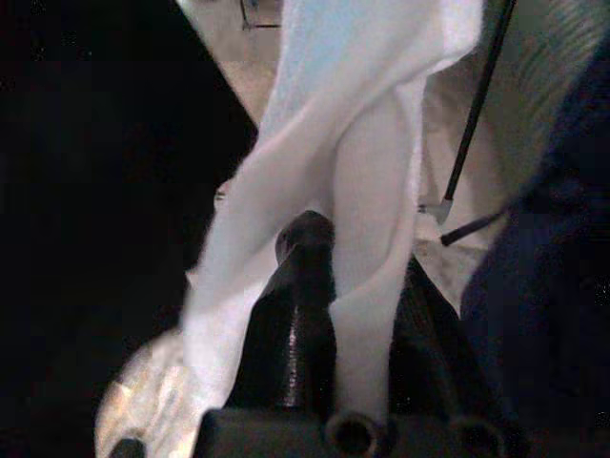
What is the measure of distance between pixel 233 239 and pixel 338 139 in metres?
0.04

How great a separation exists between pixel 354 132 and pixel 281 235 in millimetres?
34

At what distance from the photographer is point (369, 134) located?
0.06 meters

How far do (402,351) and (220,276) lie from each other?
0.06m

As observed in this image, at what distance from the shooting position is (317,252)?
0.07m

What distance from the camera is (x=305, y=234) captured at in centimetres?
7.4

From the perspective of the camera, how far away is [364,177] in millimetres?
64

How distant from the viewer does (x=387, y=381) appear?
0.06 m

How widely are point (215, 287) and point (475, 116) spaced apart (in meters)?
0.64

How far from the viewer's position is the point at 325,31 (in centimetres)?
6.8

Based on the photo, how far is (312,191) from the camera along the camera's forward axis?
0.08 meters

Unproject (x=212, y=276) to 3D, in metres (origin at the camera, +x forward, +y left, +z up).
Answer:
(0.104, 0.025, -0.013)

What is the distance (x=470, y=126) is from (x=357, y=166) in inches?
26.00

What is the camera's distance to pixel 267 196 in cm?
8.6

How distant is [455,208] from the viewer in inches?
32.76

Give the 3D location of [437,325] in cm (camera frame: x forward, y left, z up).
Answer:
(6.0, -2.1, -1.5)

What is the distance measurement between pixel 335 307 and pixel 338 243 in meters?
0.01

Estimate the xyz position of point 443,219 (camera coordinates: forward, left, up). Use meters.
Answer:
(0.820, -0.294, 0.013)
